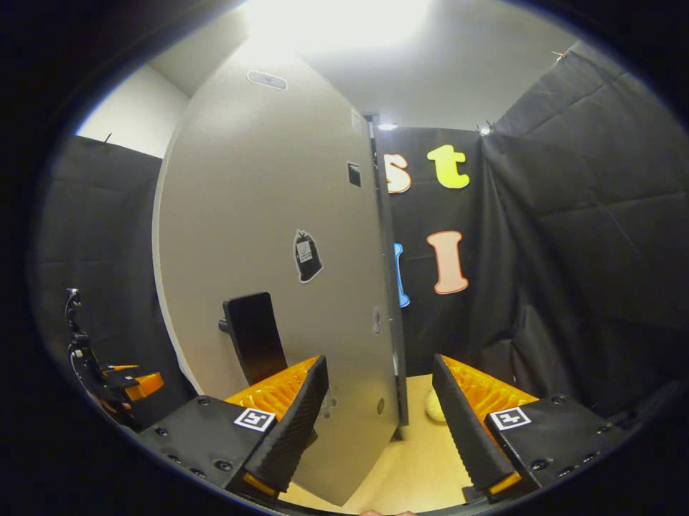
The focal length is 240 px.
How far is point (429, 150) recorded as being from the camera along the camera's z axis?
1.890 ft

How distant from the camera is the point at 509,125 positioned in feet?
1.299

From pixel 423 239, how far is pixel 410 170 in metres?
0.221

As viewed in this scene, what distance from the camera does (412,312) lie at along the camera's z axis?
1.770 feet

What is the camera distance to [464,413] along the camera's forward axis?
6.6 cm

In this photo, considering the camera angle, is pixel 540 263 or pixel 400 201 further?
pixel 400 201

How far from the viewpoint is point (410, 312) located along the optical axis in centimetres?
53.9

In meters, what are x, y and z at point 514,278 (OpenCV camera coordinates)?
(0.455, 0.061, 0.490)

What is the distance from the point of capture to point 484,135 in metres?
0.555

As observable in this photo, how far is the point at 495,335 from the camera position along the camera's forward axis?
49.7 centimetres

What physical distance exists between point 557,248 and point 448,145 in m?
0.470

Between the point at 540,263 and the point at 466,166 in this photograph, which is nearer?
the point at 540,263

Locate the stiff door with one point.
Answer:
(263, 215)

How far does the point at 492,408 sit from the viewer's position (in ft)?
0.204

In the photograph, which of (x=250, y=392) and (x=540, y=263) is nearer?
(x=250, y=392)

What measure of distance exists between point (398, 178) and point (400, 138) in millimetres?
165

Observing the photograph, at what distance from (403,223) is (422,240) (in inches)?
2.66

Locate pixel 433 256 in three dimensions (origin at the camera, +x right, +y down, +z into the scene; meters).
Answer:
(0.224, -0.004, 0.549)
